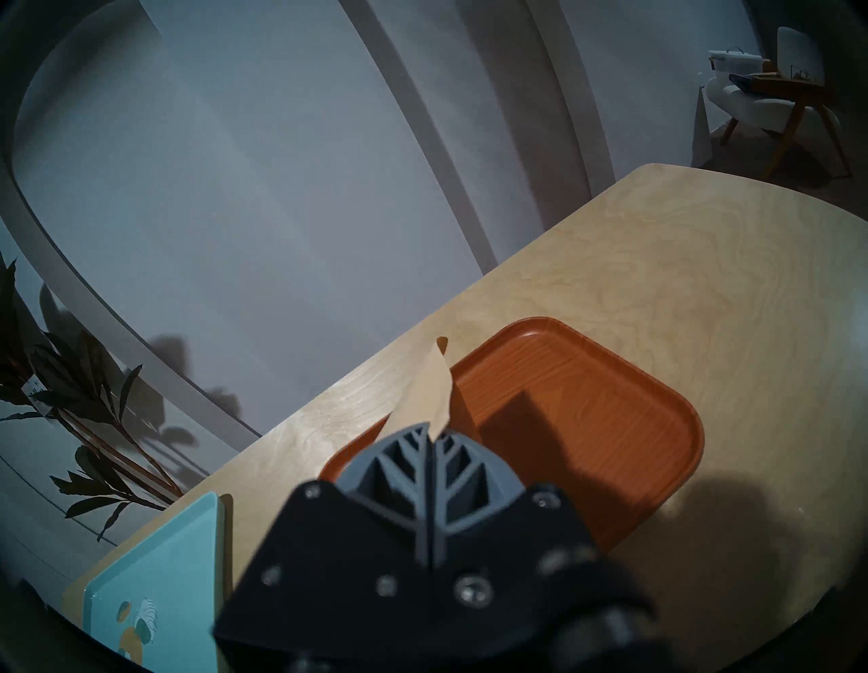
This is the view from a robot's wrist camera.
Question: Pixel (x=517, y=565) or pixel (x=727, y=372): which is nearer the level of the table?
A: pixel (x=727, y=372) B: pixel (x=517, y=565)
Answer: A

